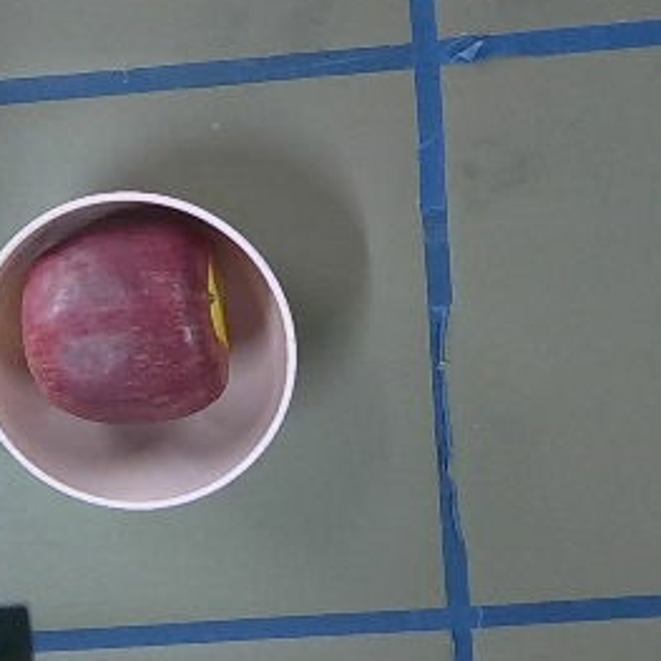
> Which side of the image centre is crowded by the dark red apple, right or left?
left
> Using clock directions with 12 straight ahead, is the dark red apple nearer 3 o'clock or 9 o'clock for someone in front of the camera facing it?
3 o'clock
